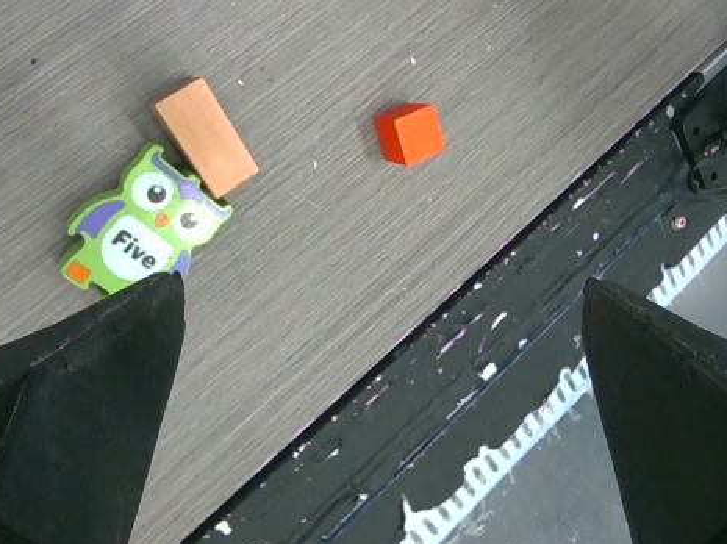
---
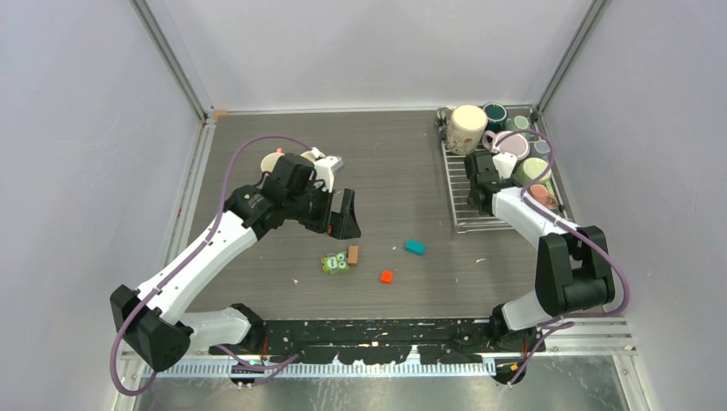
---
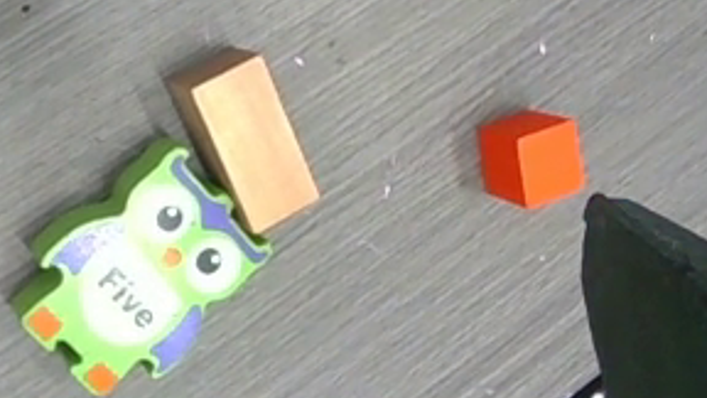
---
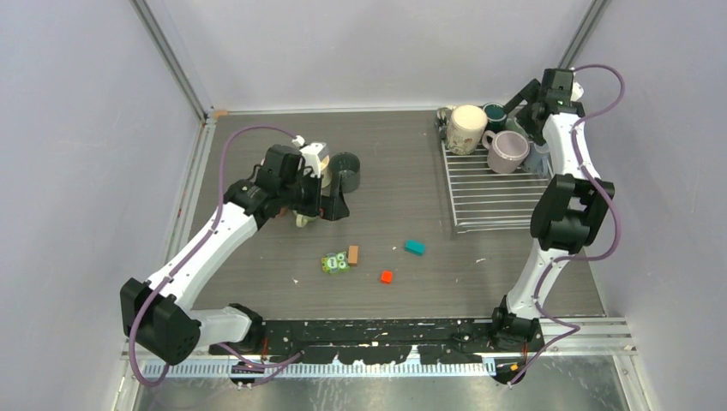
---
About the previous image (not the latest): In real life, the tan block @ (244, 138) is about 5.5 centimeters long.
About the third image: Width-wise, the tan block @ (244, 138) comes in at 2.9 centimeters.
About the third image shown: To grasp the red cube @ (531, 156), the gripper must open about 3.6 centimeters.
